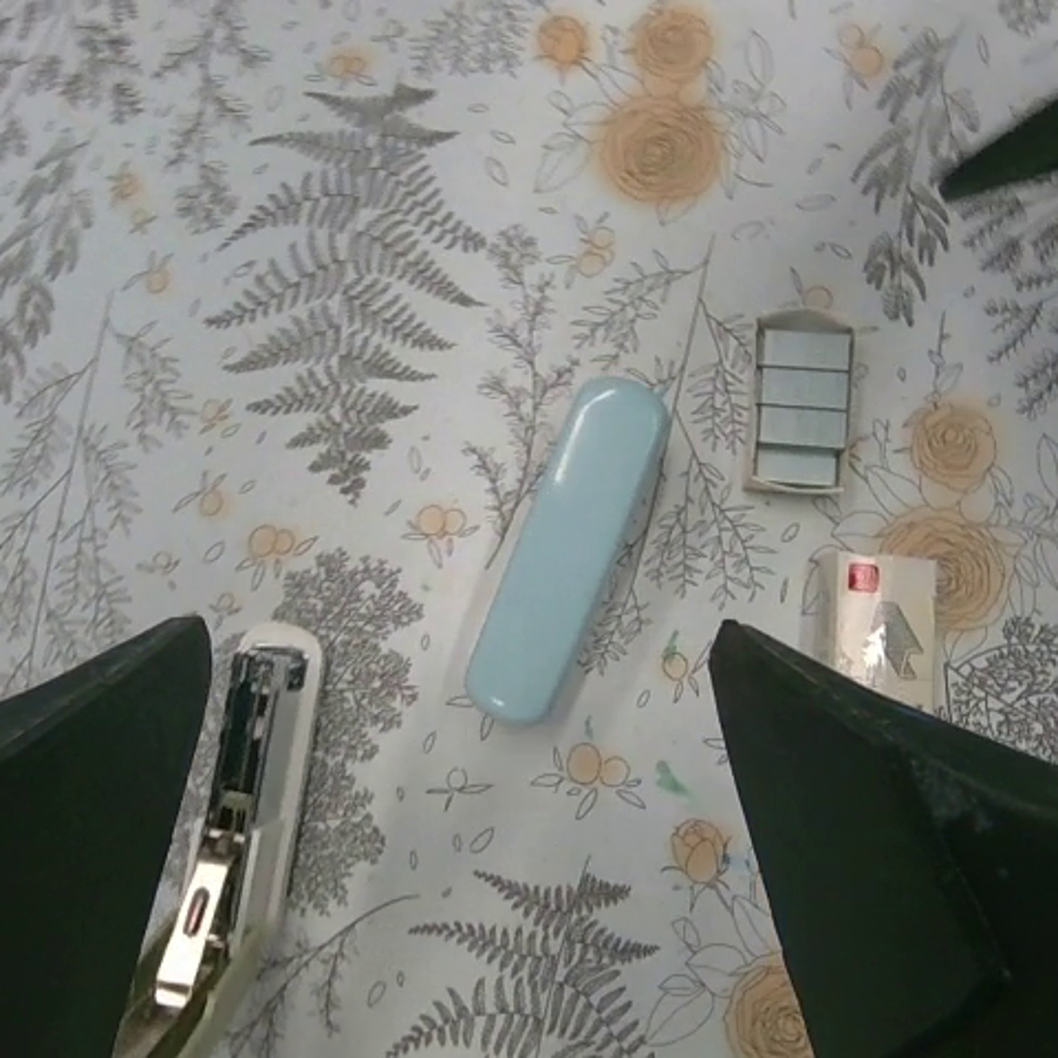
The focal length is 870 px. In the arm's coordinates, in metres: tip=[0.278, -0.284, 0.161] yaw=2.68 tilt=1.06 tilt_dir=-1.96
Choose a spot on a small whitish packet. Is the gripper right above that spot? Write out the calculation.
Small whitish packet: at (876, 638)
Where the gripper would land: (506, 663)
Offset right in the image: about 0.107 m
Offset up in the image: about 0.009 m
Image right, in the arm's axes = (cos(yaw), sin(yaw)) = (cos(2.68), sin(2.68)) = (-0.895, 0.445)
Image up, in the arm's axes = (-sin(yaw), cos(yaw)) = (-0.445, -0.895)
Move = offset right * image right + offset up * image up = 0.107 * (-0.895, 0.445) + 0.009 * (-0.445, -0.895) = (-0.100, 0.040) m
New position = tip + move = (0.278, -0.284) + (-0.100, 0.040) = (0.178, -0.244) m
Length of the move = sqrt((-0.100)^2 + 0.040^2) = 0.108 m
Lined up (within 0.02 m)? 0.108 >= 0.02, so no
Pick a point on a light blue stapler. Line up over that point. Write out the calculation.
Light blue stapler: at (602, 468)
Where the gripper would land: (506, 663)
Offset right in the image: about 0.028 m
Offset up in the image: about 0.054 m
Image right, in the arm's axes = (cos(yaw), sin(yaw)) = (cos(2.68), sin(2.68)) = (-0.895, 0.445)
Image up, in the arm's axes = (-sin(yaw), cos(yaw)) = (-0.445, -0.895)
Move = offset right * image right + offset up * image up = 0.028 * (-0.895, 0.445) + 0.054 * (-0.445, -0.895) = (-0.049, -0.036) m
New position = tip + move = (0.278, -0.284) + (-0.049, -0.036) = (0.229, -0.320) m
Length of the move = sqrt((-0.049)^2 + (-0.036)^2) = 0.061 m
Already lined up (within 0.02 m)? 0.061 >= 0.02, so no
